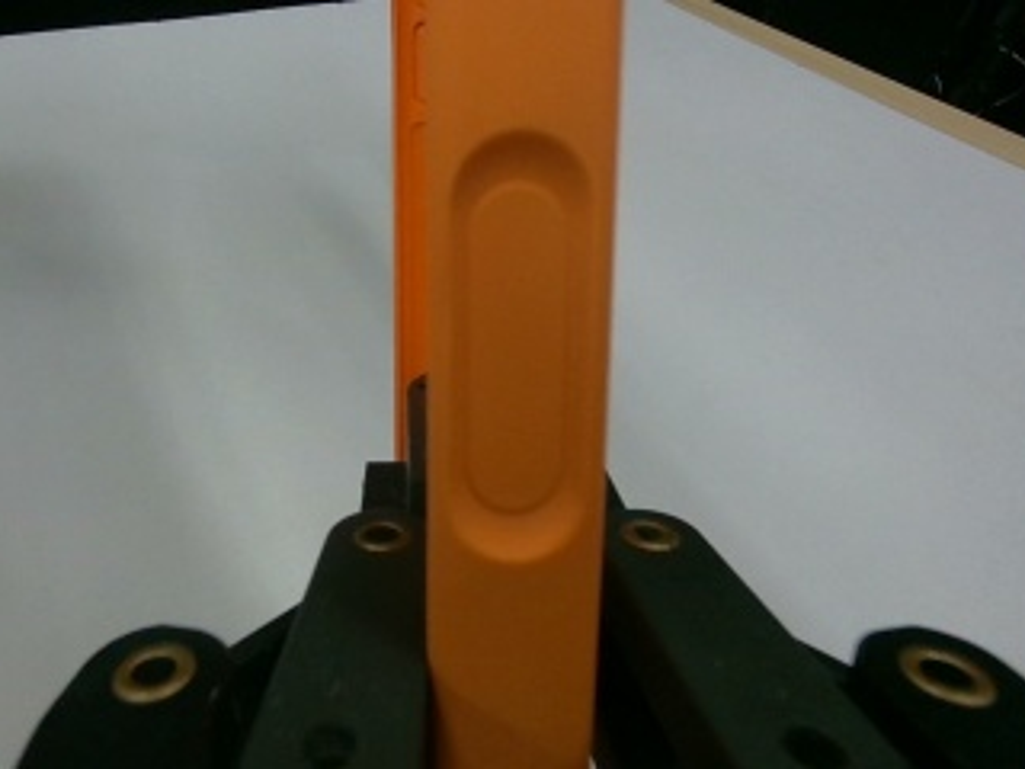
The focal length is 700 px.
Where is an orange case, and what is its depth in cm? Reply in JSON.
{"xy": [520, 56], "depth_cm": 4.4}
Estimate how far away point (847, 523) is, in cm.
19.7
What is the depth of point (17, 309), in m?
0.250
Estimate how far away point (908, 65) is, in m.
1.326
